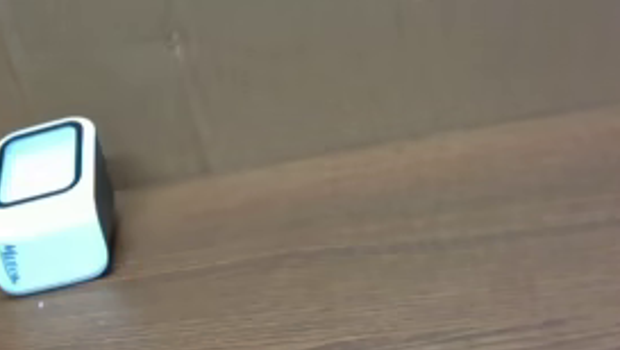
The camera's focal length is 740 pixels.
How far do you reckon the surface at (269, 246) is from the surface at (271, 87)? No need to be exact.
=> ~158 mm.
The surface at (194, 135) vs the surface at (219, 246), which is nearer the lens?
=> The surface at (219, 246).
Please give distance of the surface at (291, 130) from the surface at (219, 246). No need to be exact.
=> ~144 mm.
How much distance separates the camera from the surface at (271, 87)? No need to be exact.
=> ~614 mm.
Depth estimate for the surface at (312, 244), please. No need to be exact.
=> ~503 mm.
